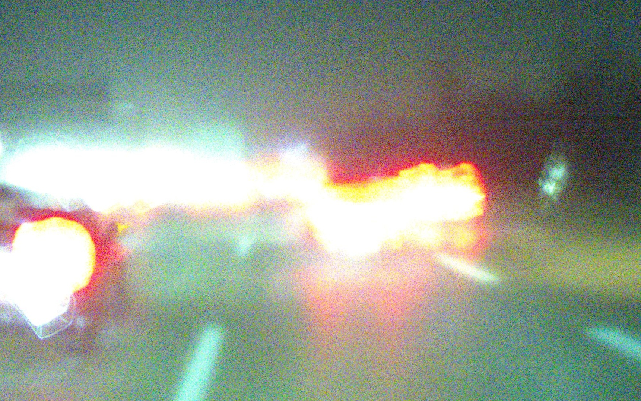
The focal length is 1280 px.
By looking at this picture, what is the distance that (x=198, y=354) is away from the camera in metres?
10.8

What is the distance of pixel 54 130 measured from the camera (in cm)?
4859

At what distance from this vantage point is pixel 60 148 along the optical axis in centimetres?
4864

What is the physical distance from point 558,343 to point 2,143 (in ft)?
129

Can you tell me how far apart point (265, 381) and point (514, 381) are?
1.81 m

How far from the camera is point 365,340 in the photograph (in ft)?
38.6

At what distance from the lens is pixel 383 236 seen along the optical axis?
20.2 meters

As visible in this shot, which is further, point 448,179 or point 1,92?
point 1,92

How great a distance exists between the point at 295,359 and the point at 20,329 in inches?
112

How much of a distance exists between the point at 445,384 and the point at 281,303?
6030mm

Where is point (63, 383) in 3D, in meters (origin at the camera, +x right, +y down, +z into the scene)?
(-1.80, 1.27, 8.96)

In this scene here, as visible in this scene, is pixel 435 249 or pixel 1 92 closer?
pixel 435 249

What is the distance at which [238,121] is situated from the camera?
62.7 meters

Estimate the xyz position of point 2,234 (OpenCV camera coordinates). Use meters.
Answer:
(-2.19, 0.24, 8.80)

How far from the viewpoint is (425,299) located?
50.1ft

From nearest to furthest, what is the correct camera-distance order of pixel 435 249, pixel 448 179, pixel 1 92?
1. pixel 435 249
2. pixel 448 179
3. pixel 1 92

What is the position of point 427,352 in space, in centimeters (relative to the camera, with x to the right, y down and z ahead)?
(92, 130, 1095)

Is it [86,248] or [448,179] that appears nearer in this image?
[86,248]

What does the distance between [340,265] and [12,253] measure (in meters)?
11.8

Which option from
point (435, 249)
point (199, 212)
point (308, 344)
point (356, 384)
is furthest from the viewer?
point (199, 212)

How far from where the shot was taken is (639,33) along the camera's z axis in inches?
1886

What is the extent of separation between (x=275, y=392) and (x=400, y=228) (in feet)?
37.0

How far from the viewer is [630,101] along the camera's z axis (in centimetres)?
4816
